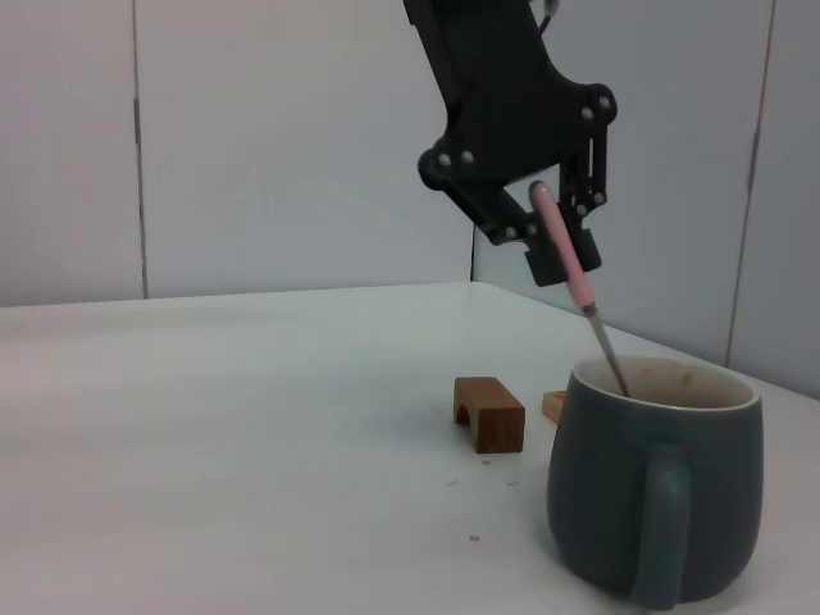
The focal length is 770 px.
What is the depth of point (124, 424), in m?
0.495
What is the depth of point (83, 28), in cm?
76.2
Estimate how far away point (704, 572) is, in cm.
32.5
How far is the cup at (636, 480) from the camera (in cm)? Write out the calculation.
Real size ≈ 8.8 cm
Edges: (550, 469), (761, 497)
Apparent size = √((761 - 550)² + (497 - 469)²) = 213 px
Distance = focal length × real size / apparent size = 770 × 8.8 / 213 = 31.8 cm
